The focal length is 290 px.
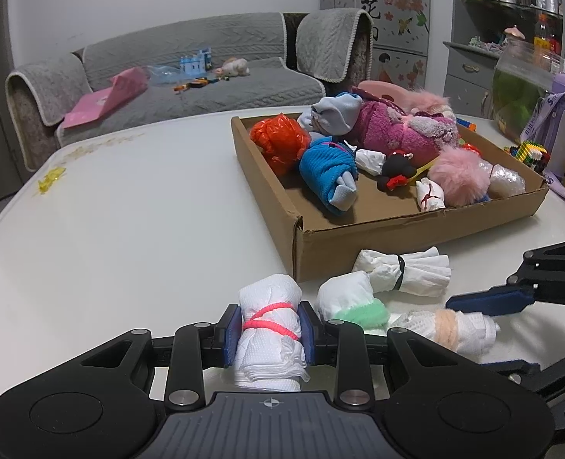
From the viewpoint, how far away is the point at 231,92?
1.072 m

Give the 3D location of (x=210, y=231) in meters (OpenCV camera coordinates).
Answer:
(-0.060, 0.001, 0.239)

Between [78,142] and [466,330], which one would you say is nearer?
[466,330]

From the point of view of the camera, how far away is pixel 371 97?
31.6cm

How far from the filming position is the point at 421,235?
0.189 m

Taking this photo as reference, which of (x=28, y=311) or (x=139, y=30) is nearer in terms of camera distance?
(x=28, y=311)

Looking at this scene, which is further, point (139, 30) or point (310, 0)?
point (310, 0)

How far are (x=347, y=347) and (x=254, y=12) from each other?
6.159 feet

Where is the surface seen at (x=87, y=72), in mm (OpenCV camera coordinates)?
(-1091, -918, 1195)

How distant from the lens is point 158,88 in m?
1.133

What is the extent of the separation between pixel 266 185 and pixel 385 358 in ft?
0.477

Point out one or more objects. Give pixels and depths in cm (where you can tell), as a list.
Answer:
- white table (136,222): 25.0 cm
- pink band (265,325)

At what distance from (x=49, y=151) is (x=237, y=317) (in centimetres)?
135.1

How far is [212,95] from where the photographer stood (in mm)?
1059

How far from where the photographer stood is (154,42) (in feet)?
4.107

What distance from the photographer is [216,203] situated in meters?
0.272

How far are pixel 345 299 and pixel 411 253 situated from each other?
68 millimetres

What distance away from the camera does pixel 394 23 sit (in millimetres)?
1156
